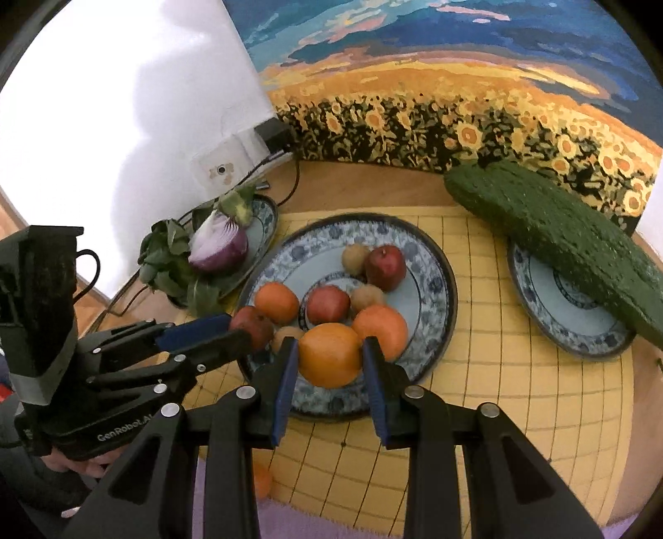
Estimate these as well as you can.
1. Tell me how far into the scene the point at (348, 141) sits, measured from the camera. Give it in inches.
That's 12.0 inches.
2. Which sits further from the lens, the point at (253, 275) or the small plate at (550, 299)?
The point at (253, 275) is more distant.
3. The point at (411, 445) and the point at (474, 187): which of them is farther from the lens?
It's the point at (474, 187).
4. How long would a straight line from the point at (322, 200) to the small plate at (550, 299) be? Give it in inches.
Roughly 10.5 inches in a straight line.
